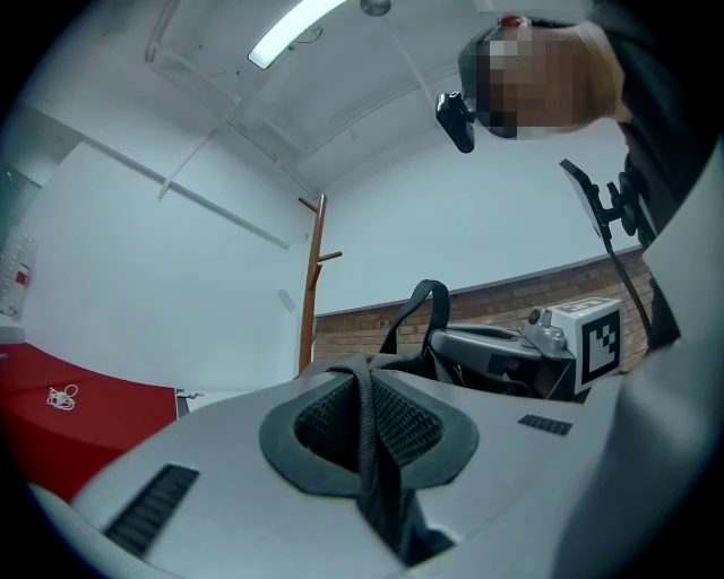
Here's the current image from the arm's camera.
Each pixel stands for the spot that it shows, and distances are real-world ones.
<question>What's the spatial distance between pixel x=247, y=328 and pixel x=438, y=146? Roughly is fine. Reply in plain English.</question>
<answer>Roughly 2.2m.</answer>
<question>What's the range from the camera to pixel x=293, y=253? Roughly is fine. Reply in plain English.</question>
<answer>Depth: 1.7m.</answer>
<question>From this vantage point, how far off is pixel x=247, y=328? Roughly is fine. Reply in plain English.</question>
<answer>Roughly 1.2m from the viewpoint.</answer>
